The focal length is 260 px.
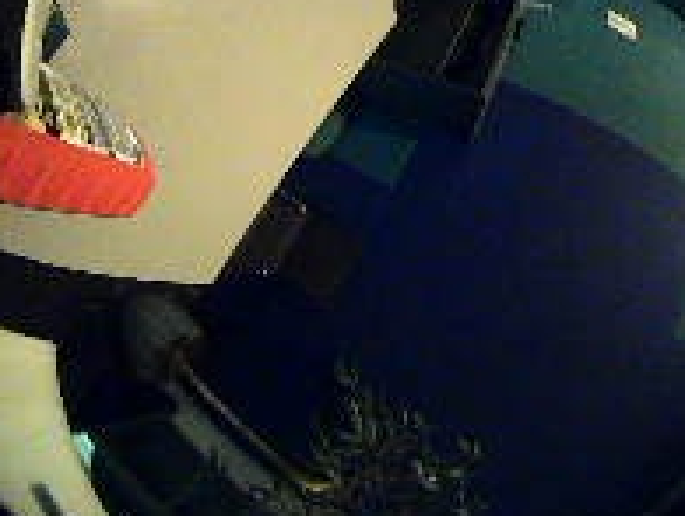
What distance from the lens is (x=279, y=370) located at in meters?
1.62

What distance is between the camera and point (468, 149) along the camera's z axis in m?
1.25

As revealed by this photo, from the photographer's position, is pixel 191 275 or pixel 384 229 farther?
pixel 384 229

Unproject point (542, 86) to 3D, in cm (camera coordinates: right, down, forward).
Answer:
(121.5, -89.2, 107.6)

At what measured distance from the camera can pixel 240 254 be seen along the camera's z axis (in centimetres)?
117.2

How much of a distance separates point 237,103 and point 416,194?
1.18 metres

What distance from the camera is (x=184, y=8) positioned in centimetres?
17.6

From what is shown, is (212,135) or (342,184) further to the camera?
(342,184)

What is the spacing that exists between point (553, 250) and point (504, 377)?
65.7cm

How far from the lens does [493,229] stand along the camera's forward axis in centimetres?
121.8

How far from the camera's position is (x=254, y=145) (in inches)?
16.61

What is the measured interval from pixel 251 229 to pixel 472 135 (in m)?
1.15

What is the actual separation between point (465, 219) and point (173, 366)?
6.112 ft

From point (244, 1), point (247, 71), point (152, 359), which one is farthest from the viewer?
point (152, 359)

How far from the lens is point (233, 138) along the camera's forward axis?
0.37 m

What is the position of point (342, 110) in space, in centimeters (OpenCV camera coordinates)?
(0.1, -81.6, 131.7)

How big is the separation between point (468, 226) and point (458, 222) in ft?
0.18

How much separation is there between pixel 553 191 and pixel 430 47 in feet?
3.20

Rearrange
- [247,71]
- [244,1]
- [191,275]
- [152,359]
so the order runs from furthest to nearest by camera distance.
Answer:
[152,359] → [191,275] → [247,71] → [244,1]

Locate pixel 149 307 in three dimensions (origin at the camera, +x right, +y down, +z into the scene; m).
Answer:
(-1.150, 0.385, 1.438)

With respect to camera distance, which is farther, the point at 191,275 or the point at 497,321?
the point at 497,321

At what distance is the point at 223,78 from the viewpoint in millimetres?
285

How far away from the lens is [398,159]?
1.40m
